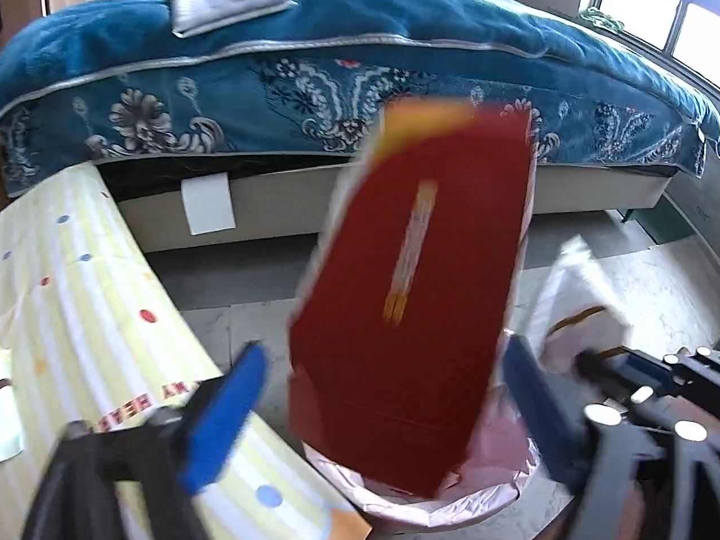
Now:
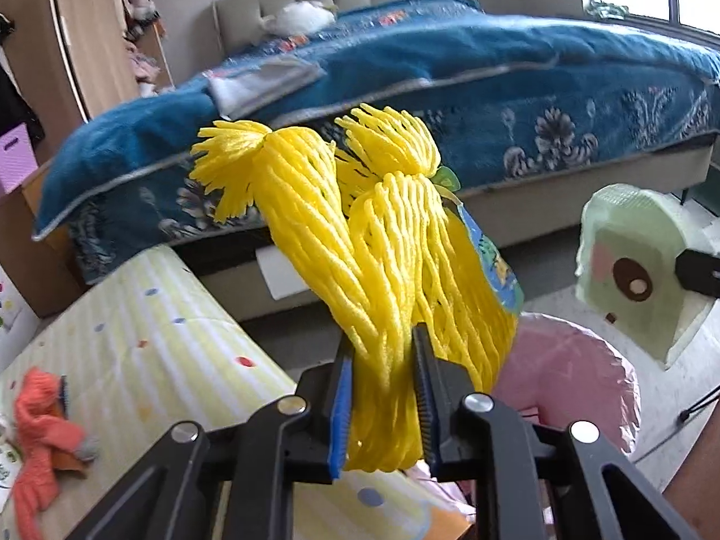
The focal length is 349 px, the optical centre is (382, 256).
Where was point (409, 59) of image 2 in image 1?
[390, 11]
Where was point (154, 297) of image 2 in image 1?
[65, 226]
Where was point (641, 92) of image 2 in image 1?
[618, 108]
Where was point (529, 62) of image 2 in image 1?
[515, 48]
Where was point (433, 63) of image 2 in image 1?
[414, 21]
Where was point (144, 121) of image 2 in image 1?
[93, 25]
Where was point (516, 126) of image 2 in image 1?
[482, 106]
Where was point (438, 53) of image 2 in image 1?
[423, 12]
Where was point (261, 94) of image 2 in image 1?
[223, 14]
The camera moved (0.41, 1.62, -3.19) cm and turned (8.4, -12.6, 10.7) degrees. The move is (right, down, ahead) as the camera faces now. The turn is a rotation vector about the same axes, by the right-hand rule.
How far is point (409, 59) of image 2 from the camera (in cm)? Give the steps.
Same point in image 1: (390, 11)
Lens distortion: too large to triangulate
Depth by eye ≈ 43.9 cm
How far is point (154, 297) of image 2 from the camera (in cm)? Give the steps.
Same point in image 1: (65, 226)
Lens distortion: too large to triangulate
Depth by eye ≈ 32.6 cm
